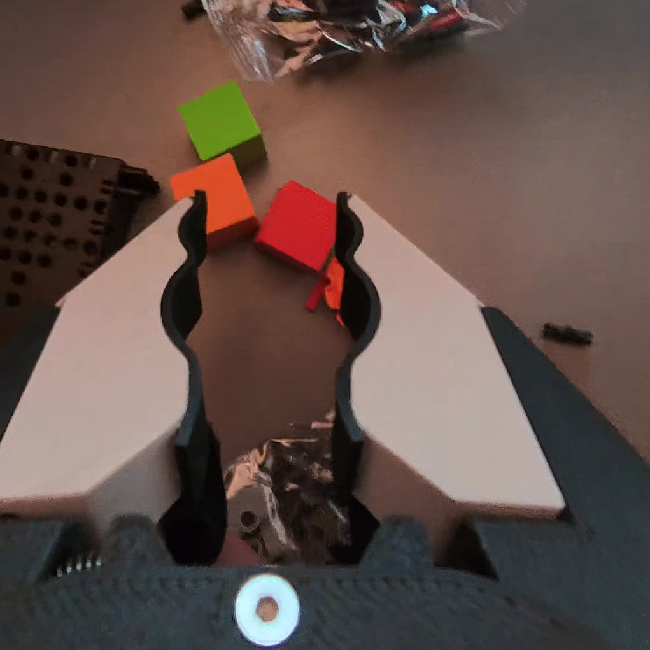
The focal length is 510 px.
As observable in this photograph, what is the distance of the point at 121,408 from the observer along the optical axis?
0.074m

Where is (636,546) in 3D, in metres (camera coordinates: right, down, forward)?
(0.034, 0.024, 0.066)

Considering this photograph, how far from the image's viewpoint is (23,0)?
0.667 feet

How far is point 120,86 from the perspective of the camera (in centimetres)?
20.5

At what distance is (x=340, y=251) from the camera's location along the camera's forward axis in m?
0.126

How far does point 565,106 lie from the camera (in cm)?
21.1

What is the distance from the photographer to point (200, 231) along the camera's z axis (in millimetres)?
123

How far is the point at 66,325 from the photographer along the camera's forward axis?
3.36 inches

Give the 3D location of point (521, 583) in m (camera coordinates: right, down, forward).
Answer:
(0.020, 0.026, 0.062)

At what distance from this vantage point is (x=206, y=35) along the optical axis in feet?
0.679

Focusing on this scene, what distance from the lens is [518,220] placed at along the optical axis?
0.210 m
